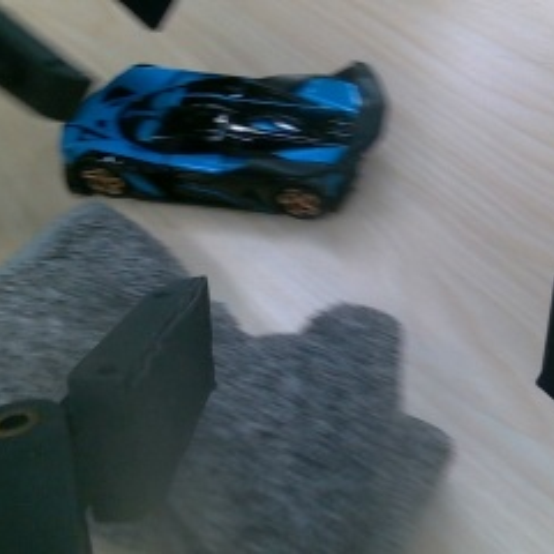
Q1. How do the toy car and the grey cloth compare, which is closer to the camera?
Options: the toy car | the grey cloth
A1. the grey cloth

Q2. how big is the toy car lengthwise
Options: 626 millimetres | 135 millimetres | 63 millimetres | 291 millimetres
A2. 135 millimetres

Q3. The toy car at (192,137) to the grey cloth at (310,467), how far?
Options: 53 millimetres | 146 millimetres | 88 millimetres
A3. 146 millimetres

